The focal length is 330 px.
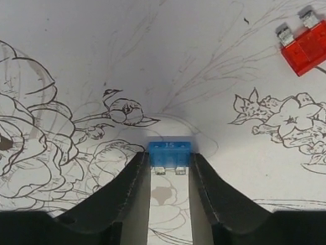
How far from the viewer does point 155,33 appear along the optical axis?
0.120 m

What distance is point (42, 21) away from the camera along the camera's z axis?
4.70 inches

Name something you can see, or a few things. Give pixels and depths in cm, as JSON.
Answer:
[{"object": "flower-printed table", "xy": [31, 1], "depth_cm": 11.5}]

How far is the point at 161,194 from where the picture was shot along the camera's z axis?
16.5 cm

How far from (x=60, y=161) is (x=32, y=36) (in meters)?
0.060

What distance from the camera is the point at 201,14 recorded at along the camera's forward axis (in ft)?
0.377

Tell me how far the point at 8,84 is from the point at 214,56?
8.3cm

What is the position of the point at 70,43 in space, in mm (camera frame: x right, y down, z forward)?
(-34, -30, 123)

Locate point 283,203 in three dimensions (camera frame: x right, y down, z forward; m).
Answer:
(0.061, 0.041, 0.165)

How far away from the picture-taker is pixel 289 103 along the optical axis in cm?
13.3

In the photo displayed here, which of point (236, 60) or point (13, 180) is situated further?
point (13, 180)

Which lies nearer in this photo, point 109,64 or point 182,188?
point 109,64

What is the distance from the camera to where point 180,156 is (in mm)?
149

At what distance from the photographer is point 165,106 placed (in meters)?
0.137

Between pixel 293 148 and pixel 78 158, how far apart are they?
0.098m

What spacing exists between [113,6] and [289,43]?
65 millimetres

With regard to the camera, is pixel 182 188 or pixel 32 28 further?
pixel 182 188

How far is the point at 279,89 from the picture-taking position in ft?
0.427
